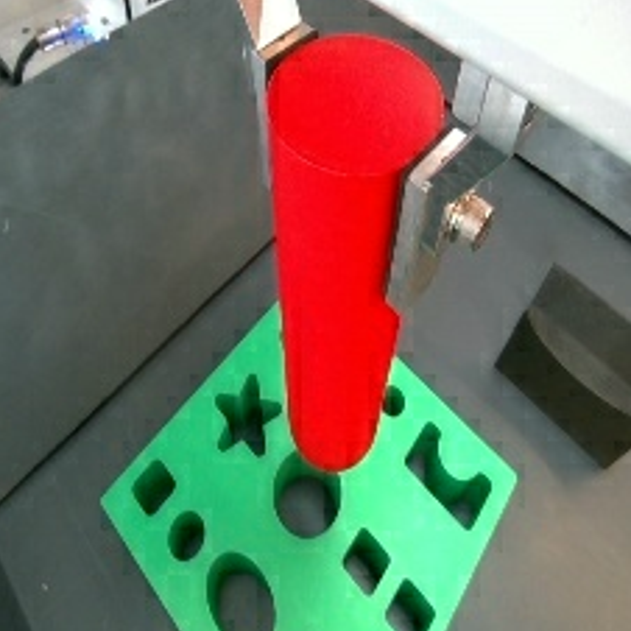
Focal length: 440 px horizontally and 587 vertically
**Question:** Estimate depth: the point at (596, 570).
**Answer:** 0.364 meters

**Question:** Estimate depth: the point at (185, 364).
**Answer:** 0.435 meters

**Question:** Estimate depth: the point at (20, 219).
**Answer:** 0.336 meters

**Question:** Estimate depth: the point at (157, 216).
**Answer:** 0.417 meters

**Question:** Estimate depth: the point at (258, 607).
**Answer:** 0.344 meters

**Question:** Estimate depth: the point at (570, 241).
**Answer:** 0.519 meters

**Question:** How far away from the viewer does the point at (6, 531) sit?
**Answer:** 0.362 meters

